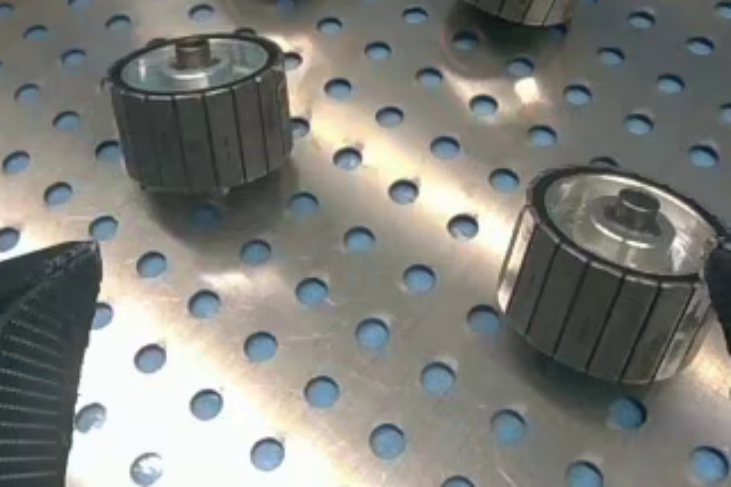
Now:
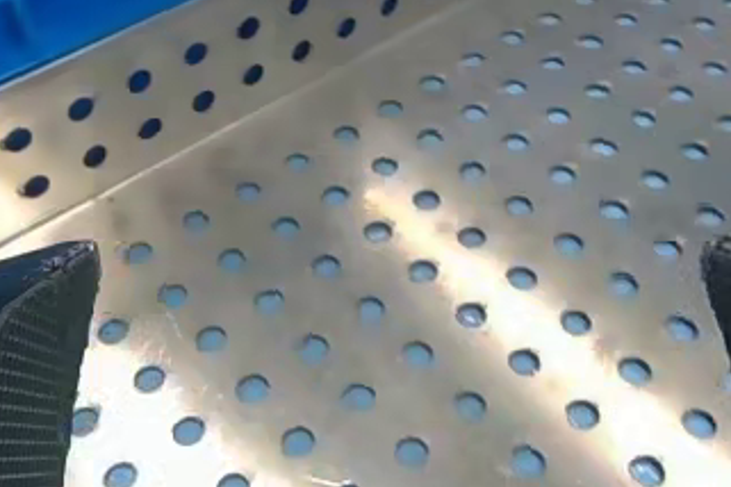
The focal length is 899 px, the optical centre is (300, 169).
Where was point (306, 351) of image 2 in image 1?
[62, 128]
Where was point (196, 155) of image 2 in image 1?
out of view
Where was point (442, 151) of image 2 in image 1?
out of view
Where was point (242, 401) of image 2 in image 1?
[9, 176]
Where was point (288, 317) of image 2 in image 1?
[44, 105]
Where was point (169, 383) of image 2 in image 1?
out of view
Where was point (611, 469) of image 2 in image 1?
[321, 167]
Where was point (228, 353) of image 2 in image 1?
out of view
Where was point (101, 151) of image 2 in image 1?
out of view
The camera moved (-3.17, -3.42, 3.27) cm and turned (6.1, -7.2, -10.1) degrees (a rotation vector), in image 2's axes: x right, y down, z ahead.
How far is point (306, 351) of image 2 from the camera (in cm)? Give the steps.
In image 1: (62, 128)
Lens distortion: small
With the camera's turn undone = (62, 128) rotated by (-6.1, 7.2, 10.1) degrees = (182, 193)
Shift in y = 193 - 351 = -158 px
Pixels from centre = 193 - 169 = 24 px
Depth = (focal length · move down - pixels from centre · move ahead) / shift = (899 · (-3.42) - 24 · 3.27) / (-158) = (-3074.58 - 78.48) / (-158) = -3153.06 / (-158) = 20.0 cm
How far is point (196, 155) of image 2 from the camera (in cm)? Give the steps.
In image 1: out of view, so can't triangulate
Estimated depth ≈ 23.8 cm
